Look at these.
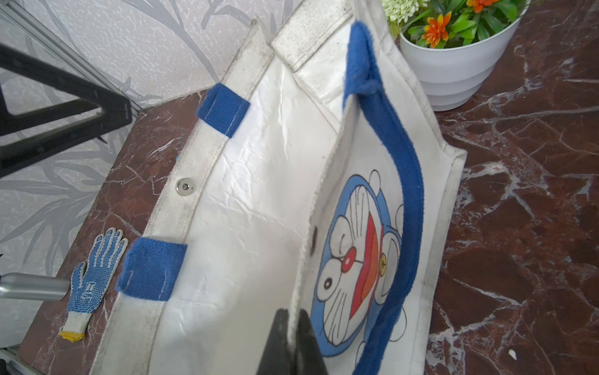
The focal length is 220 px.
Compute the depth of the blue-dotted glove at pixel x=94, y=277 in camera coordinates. 47.9 cm.
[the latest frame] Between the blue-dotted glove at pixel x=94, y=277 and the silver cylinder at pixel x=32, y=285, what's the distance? 12.0 cm.
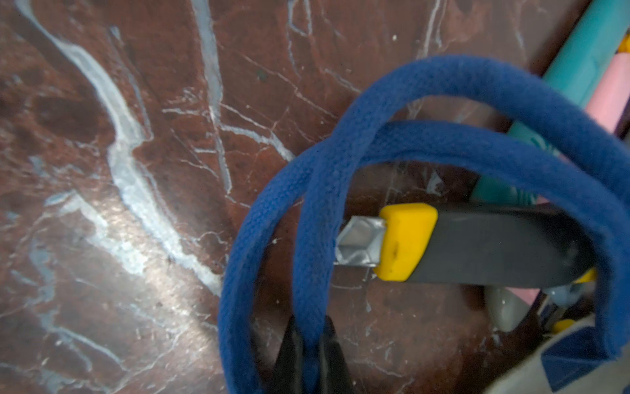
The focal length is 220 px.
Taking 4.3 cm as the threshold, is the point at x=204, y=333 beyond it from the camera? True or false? True.
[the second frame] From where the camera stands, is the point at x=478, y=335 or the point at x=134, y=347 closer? The point at x=134, y=347.
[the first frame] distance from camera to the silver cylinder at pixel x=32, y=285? 45.2 cm.
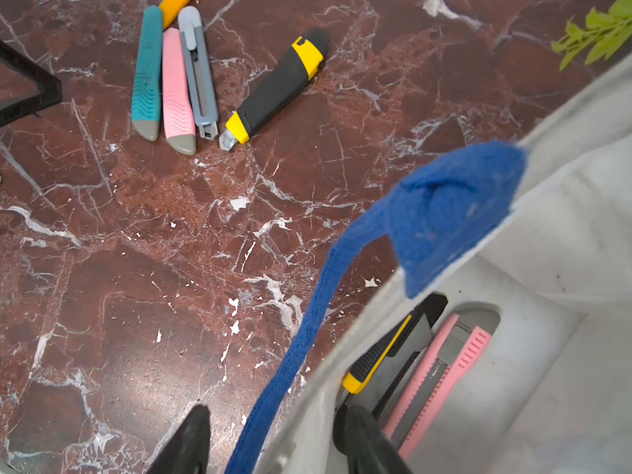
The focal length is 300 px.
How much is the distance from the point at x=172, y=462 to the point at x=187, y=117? 33.2 cm.
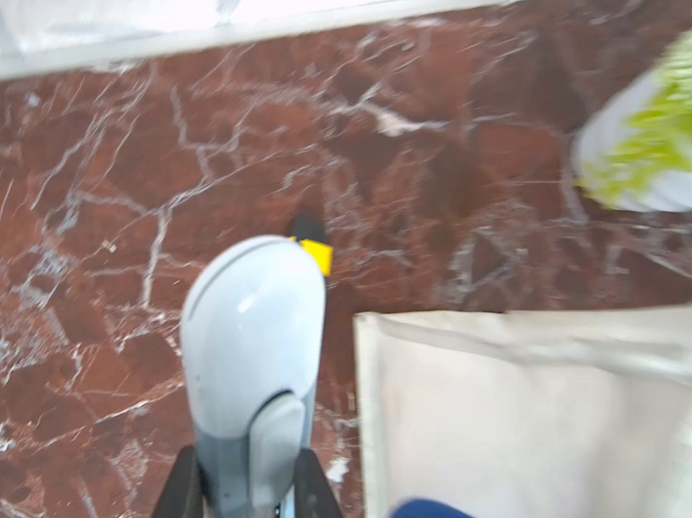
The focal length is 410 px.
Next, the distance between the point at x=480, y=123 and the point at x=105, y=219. 36.4 cm.
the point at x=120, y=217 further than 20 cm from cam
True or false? True.
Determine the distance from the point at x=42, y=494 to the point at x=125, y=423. 7.6 cm.
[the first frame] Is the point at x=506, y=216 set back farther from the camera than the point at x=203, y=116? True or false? True.
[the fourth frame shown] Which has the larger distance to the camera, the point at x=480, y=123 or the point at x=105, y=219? The point at x=480, y=123.
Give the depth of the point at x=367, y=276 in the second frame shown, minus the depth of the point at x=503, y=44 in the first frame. -15.7 cm.
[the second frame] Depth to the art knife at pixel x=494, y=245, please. 9.1 cm.
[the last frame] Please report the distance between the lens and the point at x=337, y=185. 38.2 cm.
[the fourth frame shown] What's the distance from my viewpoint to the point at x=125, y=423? 30.1 cm.
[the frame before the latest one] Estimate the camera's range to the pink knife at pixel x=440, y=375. 27.6 cm.
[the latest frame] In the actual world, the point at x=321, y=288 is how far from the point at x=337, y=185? 31.6 cm.
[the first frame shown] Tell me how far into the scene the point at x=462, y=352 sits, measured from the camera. 23.8 cm.
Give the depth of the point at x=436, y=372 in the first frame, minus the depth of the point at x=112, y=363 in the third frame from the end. 15.0 cm.
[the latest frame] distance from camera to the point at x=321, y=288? 7.4 cm.
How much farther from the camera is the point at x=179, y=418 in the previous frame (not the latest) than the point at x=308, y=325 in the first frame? 19.7 cm.
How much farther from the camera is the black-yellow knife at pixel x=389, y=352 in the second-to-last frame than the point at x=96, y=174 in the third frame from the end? 19.5 cm.
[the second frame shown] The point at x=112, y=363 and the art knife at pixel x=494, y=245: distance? 16.0 cm.
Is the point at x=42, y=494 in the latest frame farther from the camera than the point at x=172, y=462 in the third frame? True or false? True.
